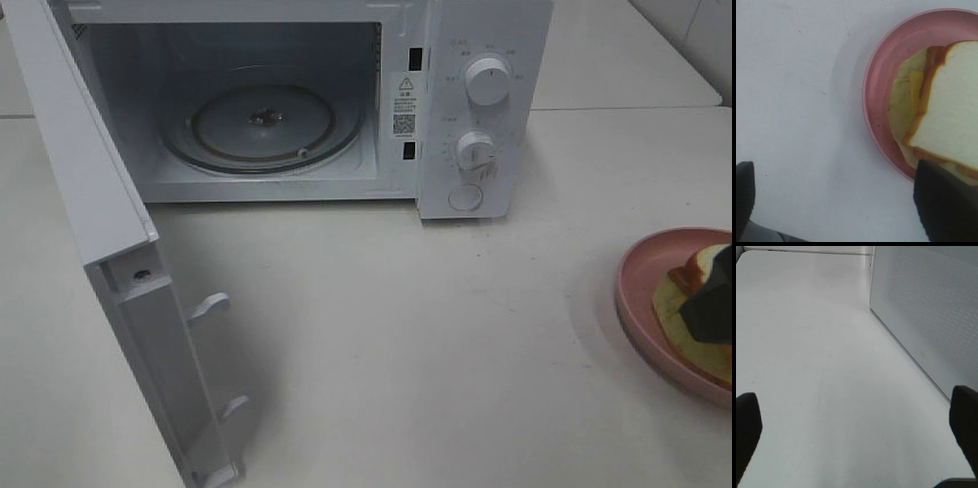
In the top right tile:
**How far away along the pointing direction is the round pink plate at pixel x=876, y=77 from the gripper fingertips (inches)? Reply in plain English.**
Projected onto the approach axis, the distance from the fingertips to the round pink plate at pixel x=876, y=77 comes to 7.8 inches.

**Approach-axis distance from fingertips to the white-bread sandwich at pixel x=957, y=107, please. In inches, please. Reply in plain English.**
The forward distance from the fingertips along the approach axis to the white-bread sandwich at pixel x=957, y=107 is 5.6 inches.

**Is the tool tip left of the round pink plate at pixel x=876, y=77?**
yes

**Before grasping the white-bread sandwich at pixel x=957, y=107, does the gripper need to go left?**
no

